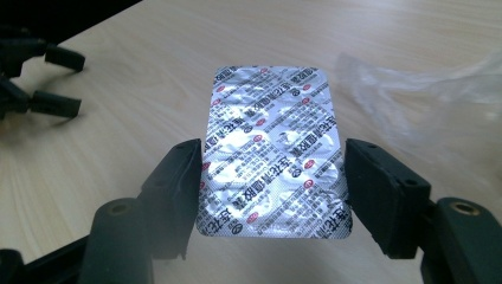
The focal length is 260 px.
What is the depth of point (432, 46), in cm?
26.3
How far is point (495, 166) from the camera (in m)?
0.173
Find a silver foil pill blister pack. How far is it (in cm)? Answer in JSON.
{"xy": [274, 193], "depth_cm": 9.0}
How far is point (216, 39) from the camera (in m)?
0.337
